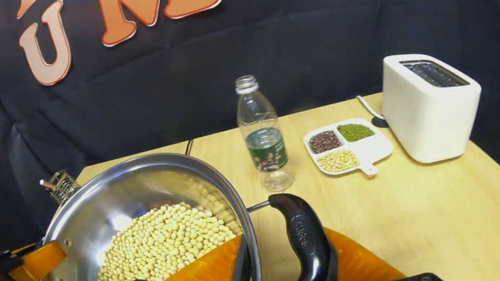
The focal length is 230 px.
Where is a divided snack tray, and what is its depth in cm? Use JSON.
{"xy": [371, 148], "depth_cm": 41.0}
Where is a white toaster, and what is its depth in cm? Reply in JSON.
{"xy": [432, 92], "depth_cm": 28.1}
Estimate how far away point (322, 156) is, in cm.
42.1
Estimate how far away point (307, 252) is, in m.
0.10
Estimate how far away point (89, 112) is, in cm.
53.6
